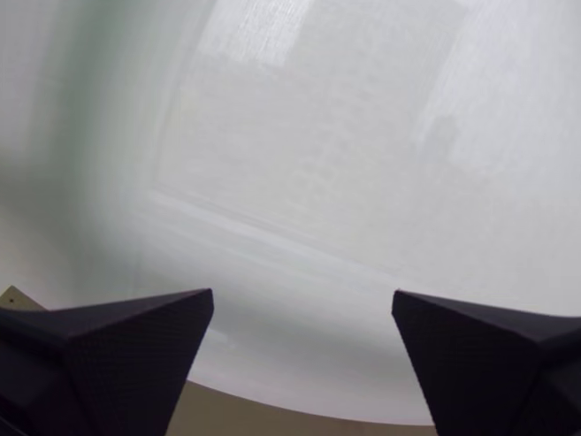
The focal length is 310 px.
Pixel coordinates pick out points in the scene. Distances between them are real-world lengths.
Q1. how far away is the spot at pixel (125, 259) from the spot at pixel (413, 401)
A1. 54.9 centimetres

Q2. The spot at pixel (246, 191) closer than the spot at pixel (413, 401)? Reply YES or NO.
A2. YES

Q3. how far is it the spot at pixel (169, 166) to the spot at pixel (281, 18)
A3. 18.6 centimetres

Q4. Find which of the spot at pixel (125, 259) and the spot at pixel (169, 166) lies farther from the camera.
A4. the spot at pixel (125, 259)

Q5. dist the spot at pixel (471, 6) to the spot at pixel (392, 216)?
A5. 25.6 centimetres

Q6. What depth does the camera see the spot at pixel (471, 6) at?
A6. 22.0 centimetres

